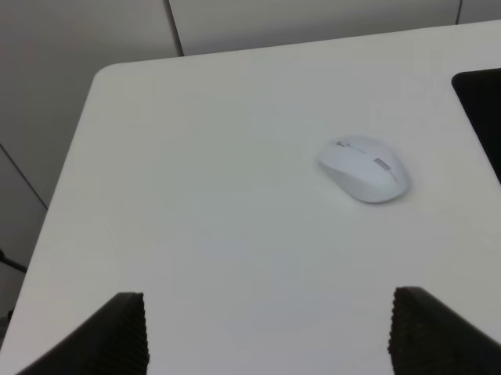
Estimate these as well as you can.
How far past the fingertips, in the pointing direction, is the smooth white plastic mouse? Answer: around 328 millimeters
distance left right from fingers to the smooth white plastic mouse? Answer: 102 millimeters to the right
